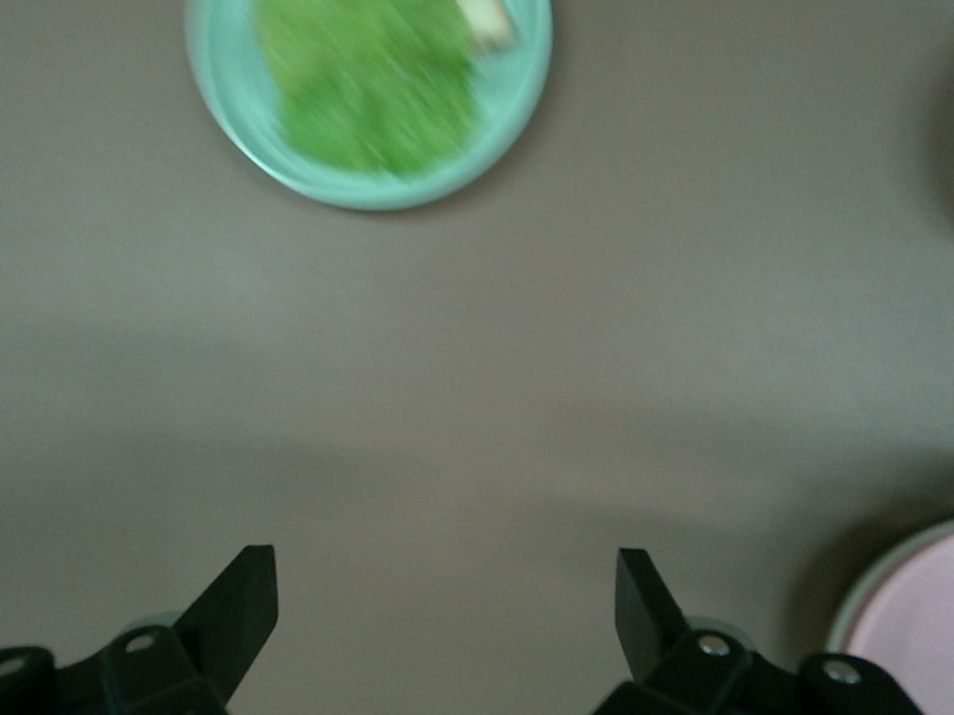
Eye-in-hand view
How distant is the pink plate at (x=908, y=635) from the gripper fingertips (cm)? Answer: 29.2cm
